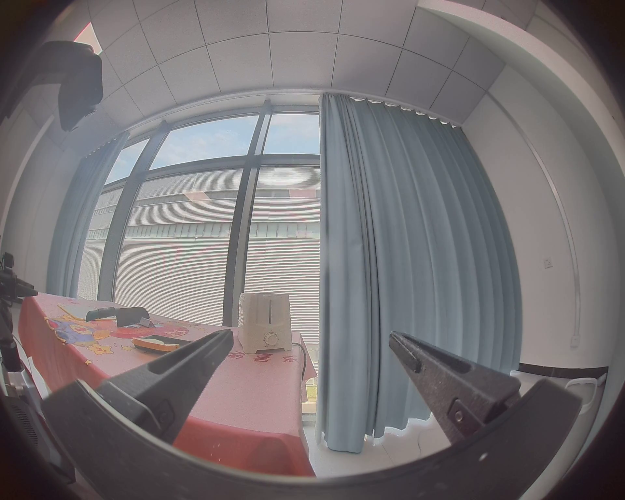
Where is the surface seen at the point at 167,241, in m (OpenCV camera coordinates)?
(-1.206, -0.070, 1.144)

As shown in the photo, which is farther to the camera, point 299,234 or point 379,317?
point 299,234

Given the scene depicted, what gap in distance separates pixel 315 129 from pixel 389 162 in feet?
2.81

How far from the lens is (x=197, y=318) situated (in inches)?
39.61

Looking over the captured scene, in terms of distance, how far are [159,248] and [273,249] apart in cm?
102.5

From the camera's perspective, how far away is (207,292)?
105.6 cm

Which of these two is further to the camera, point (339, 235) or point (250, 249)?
point (250, 249)

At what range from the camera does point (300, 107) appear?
154.6 cm

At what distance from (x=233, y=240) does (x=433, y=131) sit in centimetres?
221.4

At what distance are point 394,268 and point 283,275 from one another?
0.71 metres

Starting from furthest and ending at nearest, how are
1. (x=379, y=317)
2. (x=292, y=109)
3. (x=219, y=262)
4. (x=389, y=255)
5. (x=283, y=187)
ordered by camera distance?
(x=292, y=109) → (x=283, y=187) → (x=219, y=262) → (x=389, y=255) → (x=379, y=317)

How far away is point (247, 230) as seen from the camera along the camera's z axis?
1.18 meters

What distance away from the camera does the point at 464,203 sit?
1.10 metres

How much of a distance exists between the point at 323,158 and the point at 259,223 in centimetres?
66.7

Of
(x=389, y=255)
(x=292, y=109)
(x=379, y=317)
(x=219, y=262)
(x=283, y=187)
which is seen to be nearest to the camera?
(x=379, y=317)

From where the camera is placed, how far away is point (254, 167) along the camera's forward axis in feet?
4.12

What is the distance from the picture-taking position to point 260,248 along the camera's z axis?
1165 mm

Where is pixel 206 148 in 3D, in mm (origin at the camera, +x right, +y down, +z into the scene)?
(-1097, -1047, 1414)

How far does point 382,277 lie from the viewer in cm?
90.2

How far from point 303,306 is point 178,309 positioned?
935mm

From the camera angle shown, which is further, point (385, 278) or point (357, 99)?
point (357, 99)

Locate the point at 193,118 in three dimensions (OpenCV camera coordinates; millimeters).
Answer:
(-1503, -1665, 1527)

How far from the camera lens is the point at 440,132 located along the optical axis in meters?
1.34
